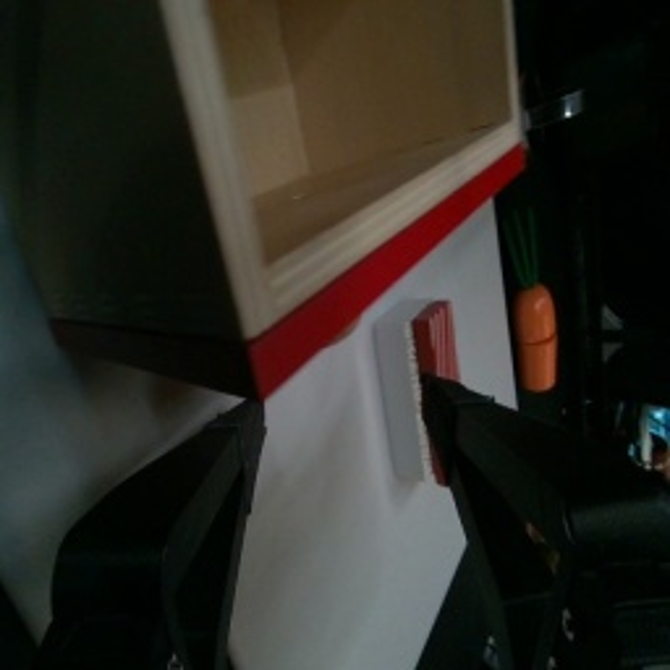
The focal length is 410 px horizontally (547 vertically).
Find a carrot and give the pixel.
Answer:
(535, 333)

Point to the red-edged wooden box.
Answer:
(365, 160)

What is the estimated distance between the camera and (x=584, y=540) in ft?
0.233

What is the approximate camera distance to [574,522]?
2.82 inches

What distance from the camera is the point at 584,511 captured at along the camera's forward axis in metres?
0.072

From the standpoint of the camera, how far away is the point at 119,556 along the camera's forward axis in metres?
0.070

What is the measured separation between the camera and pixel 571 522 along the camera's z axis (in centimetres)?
7.2

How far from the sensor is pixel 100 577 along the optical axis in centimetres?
6.9

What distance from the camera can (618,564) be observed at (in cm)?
7.2
